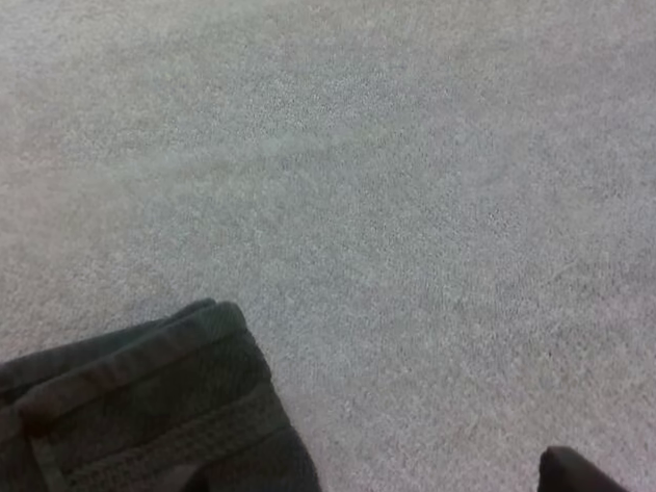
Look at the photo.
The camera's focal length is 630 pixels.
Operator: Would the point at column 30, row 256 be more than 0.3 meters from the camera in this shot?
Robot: yes
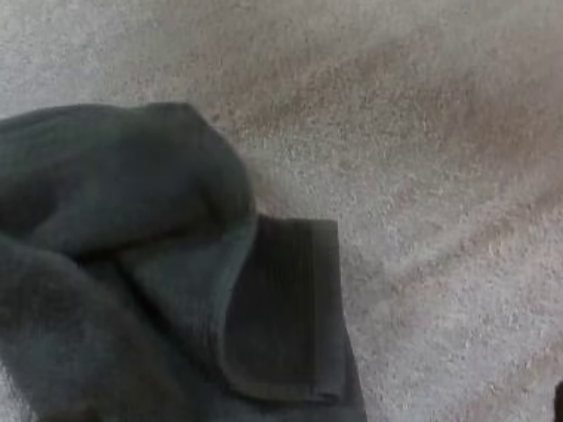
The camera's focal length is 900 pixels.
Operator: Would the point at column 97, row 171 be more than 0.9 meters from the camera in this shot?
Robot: no
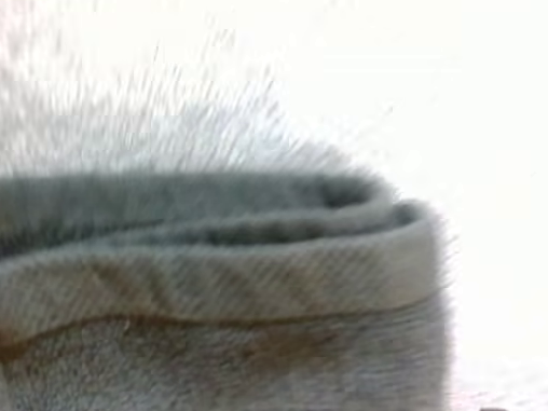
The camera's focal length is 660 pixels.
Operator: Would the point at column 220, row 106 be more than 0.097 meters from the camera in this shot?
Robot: yes
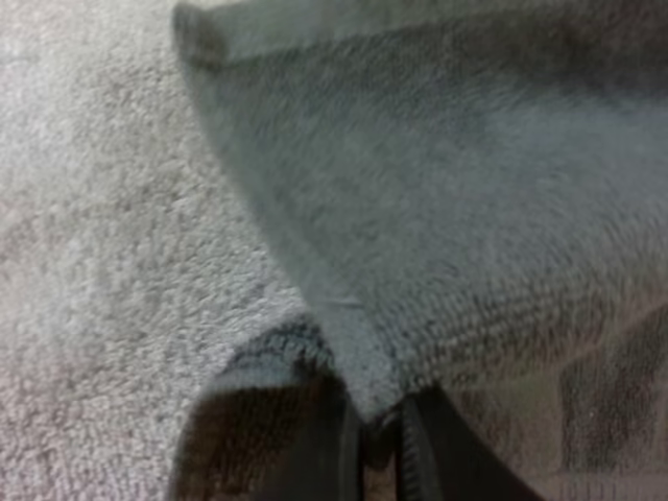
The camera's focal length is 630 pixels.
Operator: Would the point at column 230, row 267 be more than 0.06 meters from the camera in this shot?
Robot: yes
